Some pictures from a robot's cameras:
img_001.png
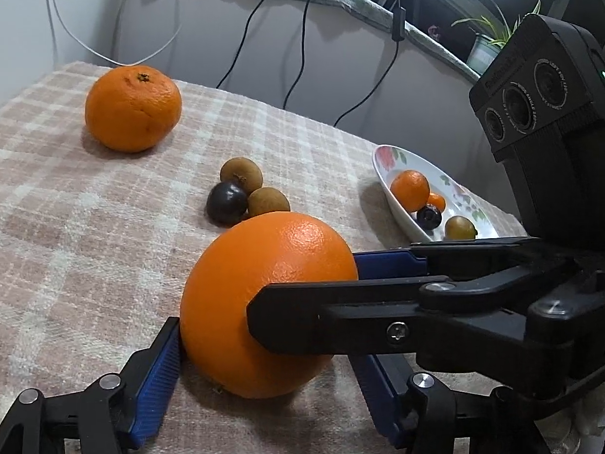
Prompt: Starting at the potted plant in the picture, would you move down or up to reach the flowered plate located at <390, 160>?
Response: Down.

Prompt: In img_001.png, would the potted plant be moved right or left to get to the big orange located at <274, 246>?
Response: Left.

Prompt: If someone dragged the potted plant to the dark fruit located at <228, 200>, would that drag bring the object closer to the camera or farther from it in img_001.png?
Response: Closer.

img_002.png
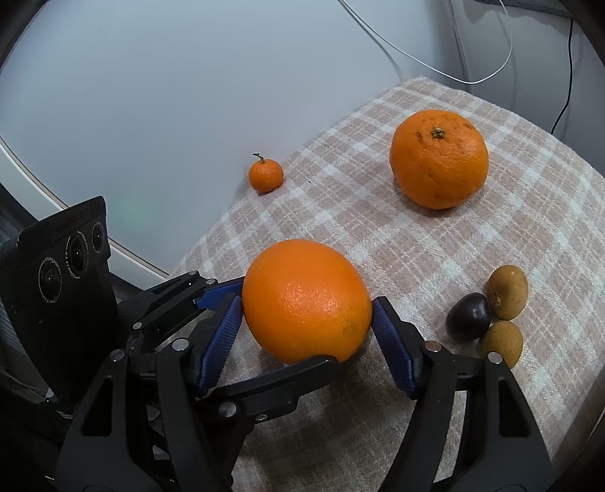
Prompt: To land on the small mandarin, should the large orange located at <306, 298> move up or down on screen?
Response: Up.

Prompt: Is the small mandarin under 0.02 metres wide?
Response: No.

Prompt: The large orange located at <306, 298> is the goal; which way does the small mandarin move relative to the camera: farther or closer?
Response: Closer.

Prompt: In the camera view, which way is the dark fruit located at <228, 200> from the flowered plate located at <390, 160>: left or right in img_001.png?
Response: Left.

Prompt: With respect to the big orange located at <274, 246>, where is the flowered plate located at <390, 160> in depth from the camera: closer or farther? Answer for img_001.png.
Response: Farther.

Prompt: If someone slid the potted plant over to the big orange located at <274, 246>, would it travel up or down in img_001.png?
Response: Down.

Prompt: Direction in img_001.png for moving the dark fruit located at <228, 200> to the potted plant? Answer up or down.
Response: Up.

